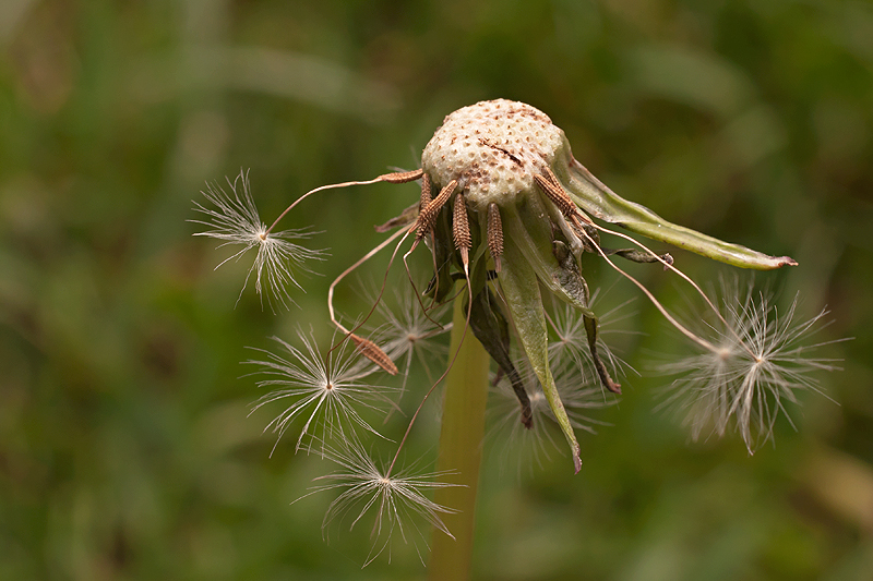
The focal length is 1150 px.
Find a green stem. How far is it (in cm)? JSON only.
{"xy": [461, 450], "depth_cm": 6.3}
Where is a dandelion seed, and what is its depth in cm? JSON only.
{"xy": [748, 368], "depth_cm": 6.8}
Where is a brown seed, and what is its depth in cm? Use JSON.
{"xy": [462, 229], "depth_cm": 5.5}
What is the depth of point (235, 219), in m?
0.07
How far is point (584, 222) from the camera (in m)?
0.06
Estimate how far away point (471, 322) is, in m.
0.06
